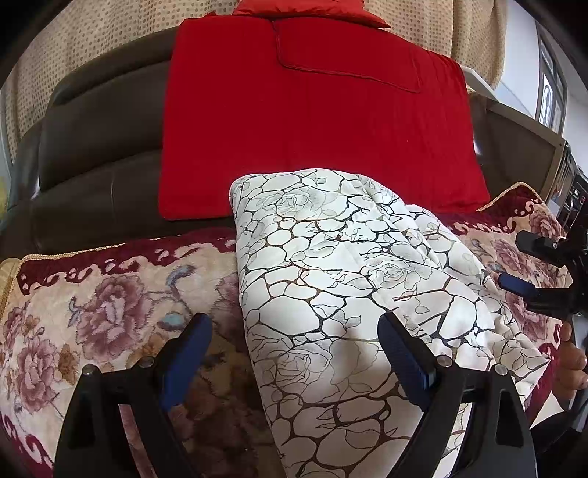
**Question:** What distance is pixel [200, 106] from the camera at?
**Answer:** 33.7cm

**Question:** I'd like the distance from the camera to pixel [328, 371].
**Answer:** 14.1cm

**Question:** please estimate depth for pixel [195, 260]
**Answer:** 31.3cm

